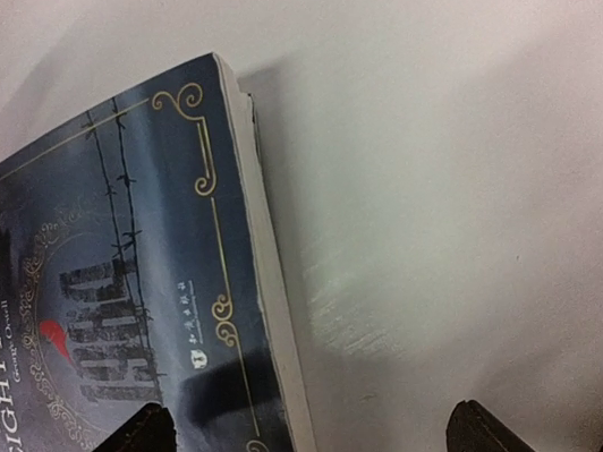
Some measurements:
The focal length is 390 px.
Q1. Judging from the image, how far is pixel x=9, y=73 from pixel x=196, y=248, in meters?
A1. Best guess: 0.211 m.

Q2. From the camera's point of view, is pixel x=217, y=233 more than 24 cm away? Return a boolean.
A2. False

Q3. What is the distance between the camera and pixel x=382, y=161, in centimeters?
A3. 11.2 cm or so.

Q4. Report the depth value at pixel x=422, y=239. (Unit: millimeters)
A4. 105 mm or so.

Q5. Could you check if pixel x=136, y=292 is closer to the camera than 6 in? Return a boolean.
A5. True

